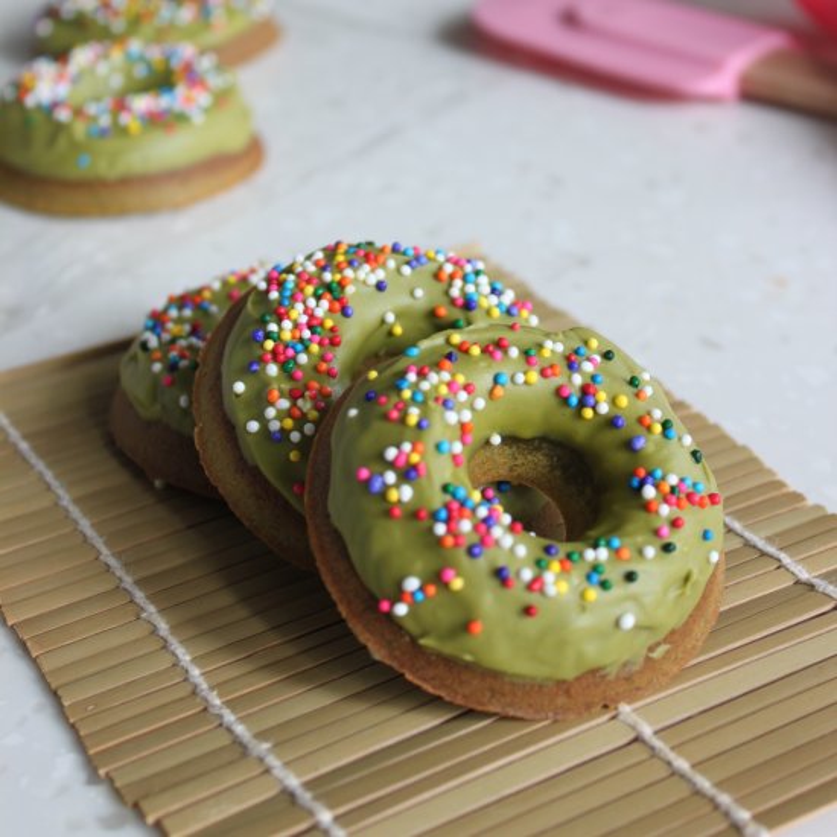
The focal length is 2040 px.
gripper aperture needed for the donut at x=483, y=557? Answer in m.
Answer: 0.078 metres
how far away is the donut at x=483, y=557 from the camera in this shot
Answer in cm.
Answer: 35.5 centimetres from the camera.
